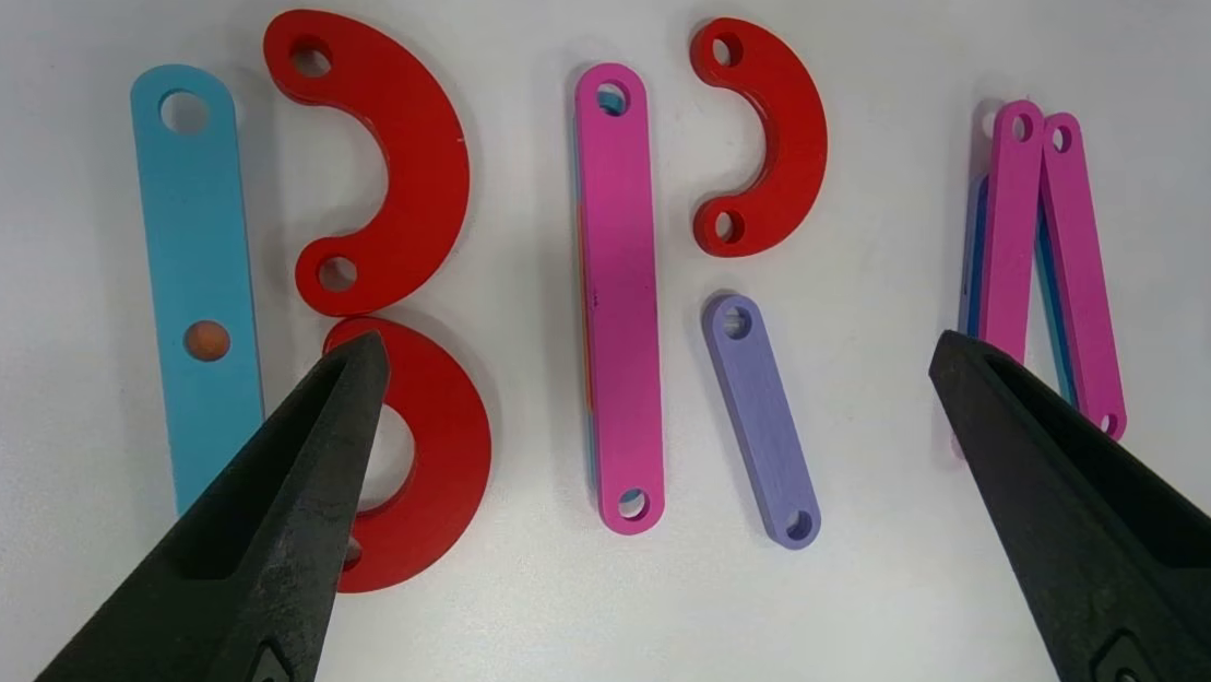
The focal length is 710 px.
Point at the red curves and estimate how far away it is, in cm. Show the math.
Pixel: (443, 454)
Edges: (404, 326), (418, 572)
Size in the image = √((418 - 404)² + (572 - 326)²) = 246 px
Physical size ≈ 6.5 cm
Depth = focal length · physical size / size in the image = 710 · 6.5 / 246 = 18.8 cm
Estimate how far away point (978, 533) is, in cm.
27.0
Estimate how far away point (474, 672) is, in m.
0.20
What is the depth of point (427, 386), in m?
0.18
